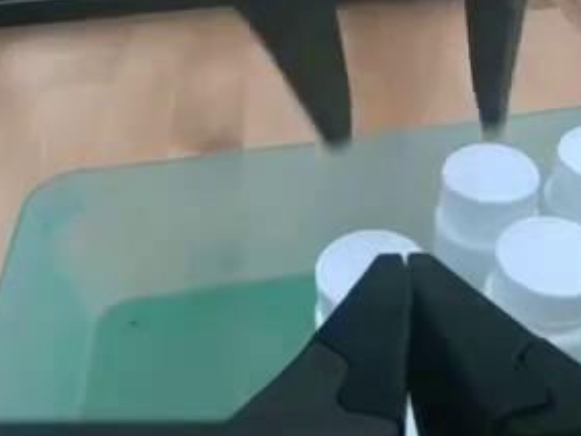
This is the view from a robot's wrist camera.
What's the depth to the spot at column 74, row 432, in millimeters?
The spot at column 74, row 432 sits about 36 mm away.
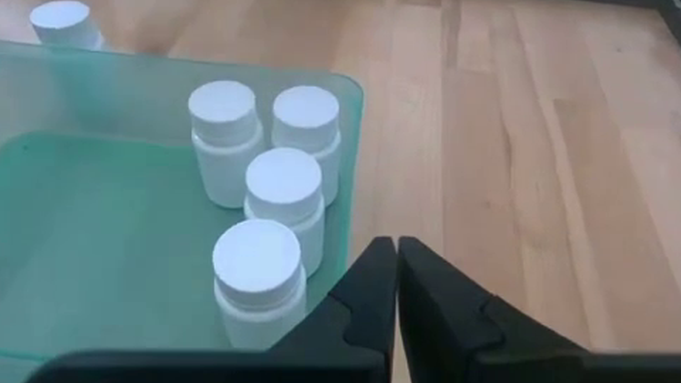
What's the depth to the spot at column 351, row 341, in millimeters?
The spot at column 351, row 341 sits about 60 mm away.
